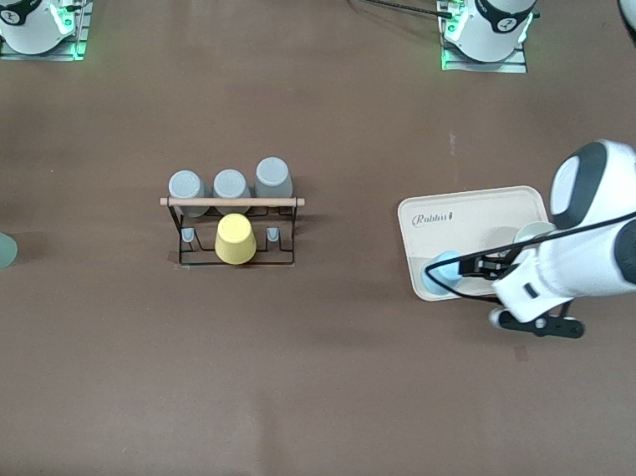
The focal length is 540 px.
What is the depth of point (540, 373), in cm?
103.5
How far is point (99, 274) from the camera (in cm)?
110.1
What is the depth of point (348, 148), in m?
1.192
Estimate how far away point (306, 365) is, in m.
1.044
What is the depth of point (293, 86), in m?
1.231
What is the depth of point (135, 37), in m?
1.286
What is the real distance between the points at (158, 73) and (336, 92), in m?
0.411
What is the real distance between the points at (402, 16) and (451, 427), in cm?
93.3
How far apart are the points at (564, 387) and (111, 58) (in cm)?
118.0
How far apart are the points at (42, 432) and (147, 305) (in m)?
0.298
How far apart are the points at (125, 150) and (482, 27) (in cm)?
82.4
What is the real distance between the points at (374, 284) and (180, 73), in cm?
64.8
